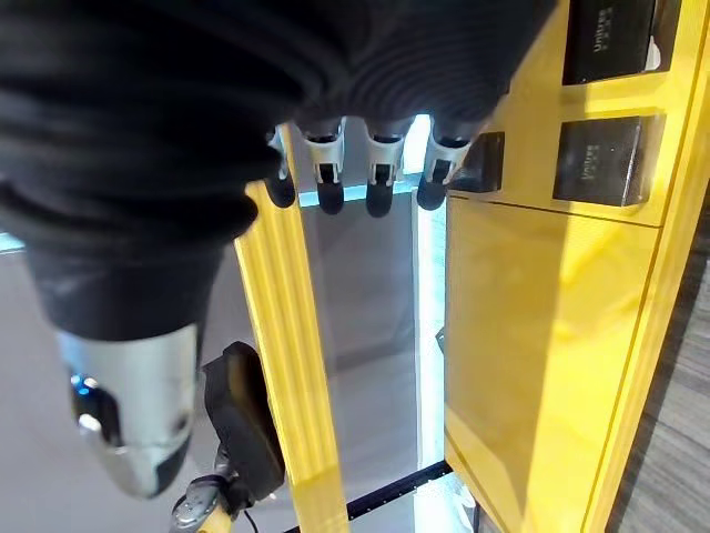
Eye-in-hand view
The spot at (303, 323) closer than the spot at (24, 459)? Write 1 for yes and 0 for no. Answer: 1
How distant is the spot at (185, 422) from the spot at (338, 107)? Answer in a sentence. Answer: Taking depth into account, the spot at (338, 107) and the spot at (185, 422) are 10.0cm apart.
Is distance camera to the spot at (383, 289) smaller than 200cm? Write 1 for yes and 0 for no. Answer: 1
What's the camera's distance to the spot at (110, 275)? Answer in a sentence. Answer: From the viewpoint of this photo, the spot at (110, 275) is 6.5cm away.
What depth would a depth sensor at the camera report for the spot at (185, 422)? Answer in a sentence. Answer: The spot at (185, 422) appears at a camera distance of 10.7cm.
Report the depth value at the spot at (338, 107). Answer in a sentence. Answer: In camera coordinates, the spot at (338, 107) has a depth of 8.8cm.
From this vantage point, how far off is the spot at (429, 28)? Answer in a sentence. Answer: The spot at (429, 28) sits 6.8cm from the camera.
